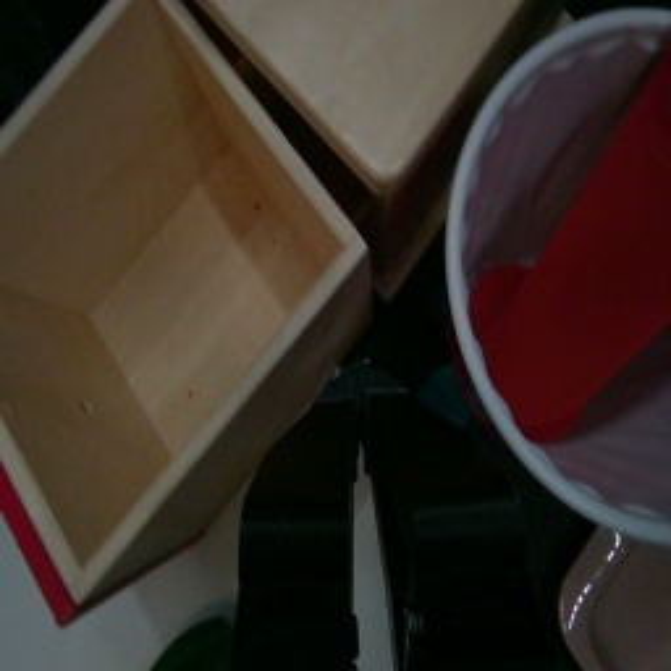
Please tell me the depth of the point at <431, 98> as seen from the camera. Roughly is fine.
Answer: Maybe 5 in.
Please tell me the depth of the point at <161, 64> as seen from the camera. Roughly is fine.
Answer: Maybe 7 in.
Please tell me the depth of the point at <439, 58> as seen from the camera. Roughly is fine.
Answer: Maybe 5 in.
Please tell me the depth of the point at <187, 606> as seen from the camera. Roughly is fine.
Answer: Maybe 7 in.
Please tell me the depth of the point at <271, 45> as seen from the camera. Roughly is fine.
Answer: Maybe 5 in.
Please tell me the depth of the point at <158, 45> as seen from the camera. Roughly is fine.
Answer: Maybe 6 in.
